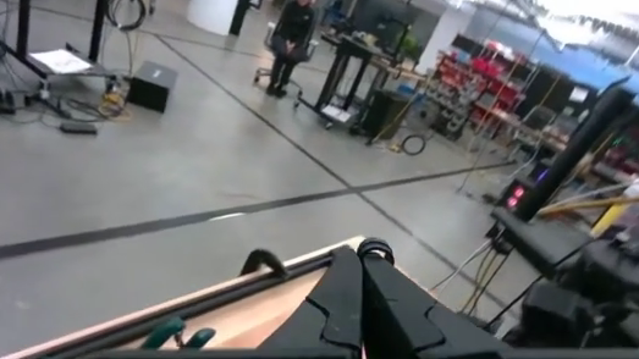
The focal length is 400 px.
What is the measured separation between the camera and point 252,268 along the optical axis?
2.289 ft

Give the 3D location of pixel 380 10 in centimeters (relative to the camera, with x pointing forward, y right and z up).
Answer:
(453.8, 69.0, 190.3)

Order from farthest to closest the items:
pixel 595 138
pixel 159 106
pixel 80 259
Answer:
pixel 159 106 > pixel 80 259 > pixel 595 138

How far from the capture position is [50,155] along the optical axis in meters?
2.272

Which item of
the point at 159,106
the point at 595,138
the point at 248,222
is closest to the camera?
the point at 595,138

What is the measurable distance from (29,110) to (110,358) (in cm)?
320.5

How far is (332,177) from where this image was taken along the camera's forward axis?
11.476ft

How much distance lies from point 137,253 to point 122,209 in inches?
13.82

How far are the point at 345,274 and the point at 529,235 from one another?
986 mm

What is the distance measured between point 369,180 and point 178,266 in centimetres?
215.4

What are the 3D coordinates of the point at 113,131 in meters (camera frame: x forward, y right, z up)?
(2.780, -1.441, 0.334)

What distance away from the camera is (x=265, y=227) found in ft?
8.074

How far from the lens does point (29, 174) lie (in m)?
2.070

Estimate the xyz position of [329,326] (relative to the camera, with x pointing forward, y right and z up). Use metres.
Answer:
(0.064, 0.002, -0.024)

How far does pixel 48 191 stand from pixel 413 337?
2391 millimetres

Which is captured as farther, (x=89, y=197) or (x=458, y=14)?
(x=458, y=14)

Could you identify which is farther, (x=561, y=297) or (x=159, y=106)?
(x=159, y=106)

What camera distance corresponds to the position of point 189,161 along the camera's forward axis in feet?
9.221

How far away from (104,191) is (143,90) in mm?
1462

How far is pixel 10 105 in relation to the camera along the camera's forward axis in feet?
8.172

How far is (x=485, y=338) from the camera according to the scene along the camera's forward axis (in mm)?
61

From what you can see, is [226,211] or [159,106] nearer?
[226,211]

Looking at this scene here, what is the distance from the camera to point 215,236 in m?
2.212
